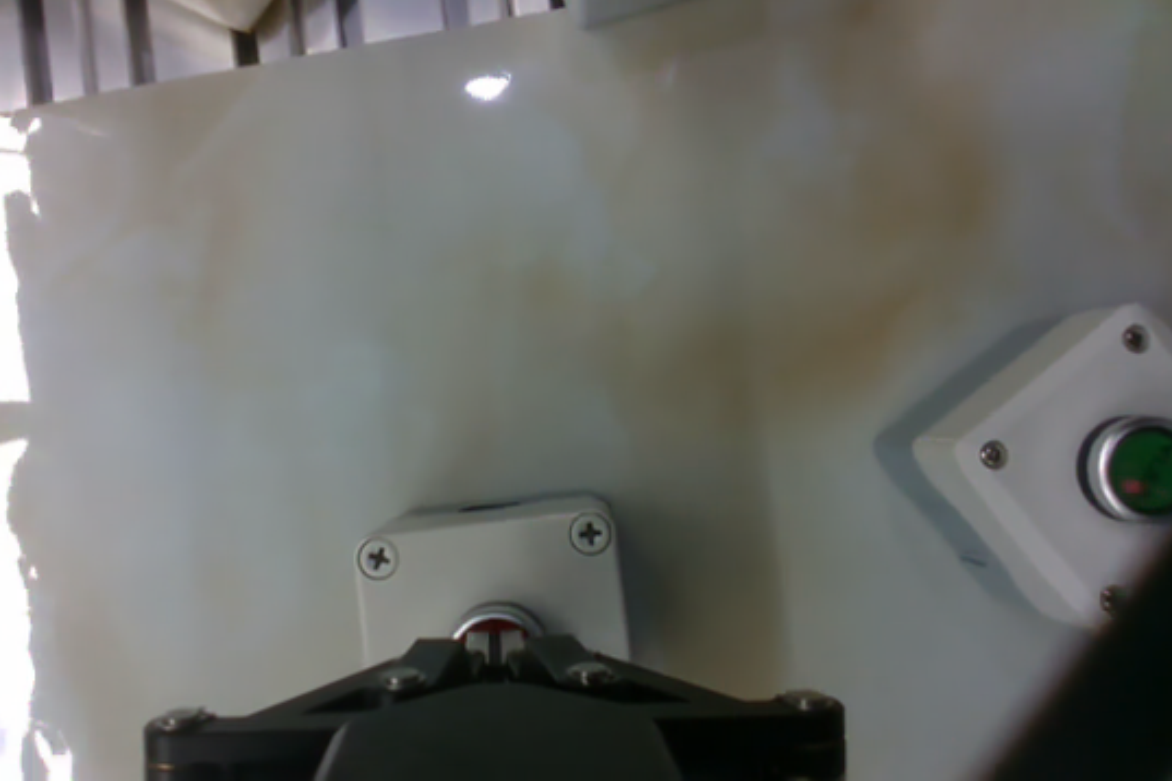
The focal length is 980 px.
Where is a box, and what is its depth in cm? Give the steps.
Location: (489, 568)
Endpoints: (355, 597), (621, 573)
Span in pixels = sqrt((621 - 355)^2 + (597 - 573)^2) = 267 px
Real span: about 7.2 cm
Depth = focal length * real span / span in pixels = 980 * 7.2 / 267 = 26.4 cm
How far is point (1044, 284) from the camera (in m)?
0.35
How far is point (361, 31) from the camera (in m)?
0.37
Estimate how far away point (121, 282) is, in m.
0.36
